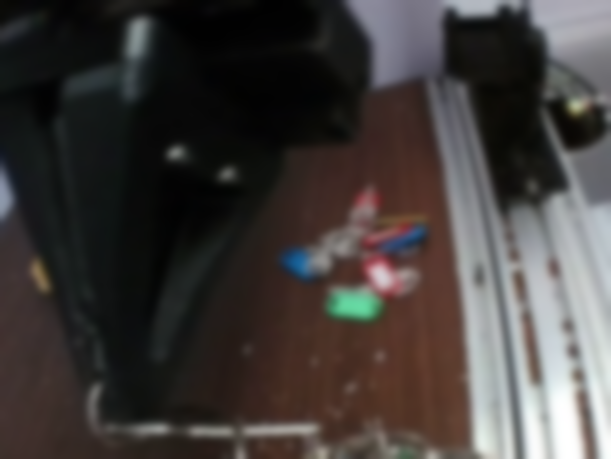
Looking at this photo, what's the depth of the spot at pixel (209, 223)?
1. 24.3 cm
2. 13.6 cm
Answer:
2.
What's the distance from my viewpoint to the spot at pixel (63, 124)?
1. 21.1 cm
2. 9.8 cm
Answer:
2.
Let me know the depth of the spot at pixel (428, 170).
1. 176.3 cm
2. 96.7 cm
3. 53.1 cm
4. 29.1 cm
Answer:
3.
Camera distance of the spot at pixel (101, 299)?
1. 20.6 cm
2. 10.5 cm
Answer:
2.
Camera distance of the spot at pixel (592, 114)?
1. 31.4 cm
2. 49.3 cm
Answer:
2.
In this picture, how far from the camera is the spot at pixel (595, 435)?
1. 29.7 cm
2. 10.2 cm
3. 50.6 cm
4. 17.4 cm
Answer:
1.
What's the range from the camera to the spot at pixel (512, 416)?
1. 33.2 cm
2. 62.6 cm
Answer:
1.
